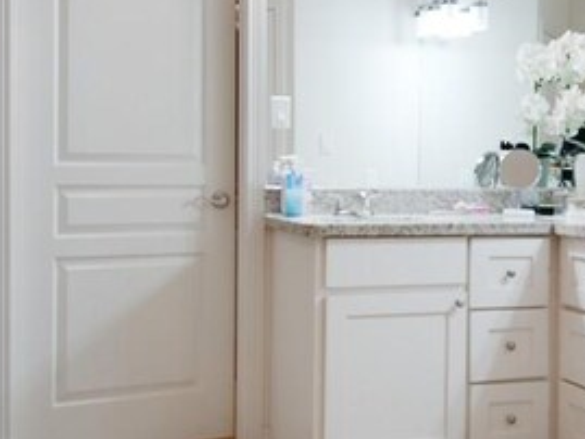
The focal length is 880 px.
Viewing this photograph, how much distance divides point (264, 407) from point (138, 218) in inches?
31.5

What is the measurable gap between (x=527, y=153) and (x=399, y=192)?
551mm

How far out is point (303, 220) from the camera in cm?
283

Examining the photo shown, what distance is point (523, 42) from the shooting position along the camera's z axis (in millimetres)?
3397

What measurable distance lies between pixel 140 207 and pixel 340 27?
969mm

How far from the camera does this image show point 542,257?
9.23 ft

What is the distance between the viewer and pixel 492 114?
3416 mm

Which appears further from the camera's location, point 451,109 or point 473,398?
point 451,109

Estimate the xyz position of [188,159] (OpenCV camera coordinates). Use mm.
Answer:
(-365, -216, 3182)

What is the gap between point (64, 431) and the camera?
310cm

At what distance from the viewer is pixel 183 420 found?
323cm

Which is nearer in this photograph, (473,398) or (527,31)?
(473,398)

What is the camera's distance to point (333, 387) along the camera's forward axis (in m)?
2.66

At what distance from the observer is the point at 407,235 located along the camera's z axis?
2682 mm

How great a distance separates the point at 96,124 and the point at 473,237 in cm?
134

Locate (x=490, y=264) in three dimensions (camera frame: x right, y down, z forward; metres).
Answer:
(0.63, 0.14, 2.77)

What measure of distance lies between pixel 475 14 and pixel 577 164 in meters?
0.71

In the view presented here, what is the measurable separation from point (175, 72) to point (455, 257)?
1197 millimetres

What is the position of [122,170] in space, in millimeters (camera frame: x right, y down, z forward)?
(-578, -173, 3116)

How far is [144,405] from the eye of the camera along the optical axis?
3184mm
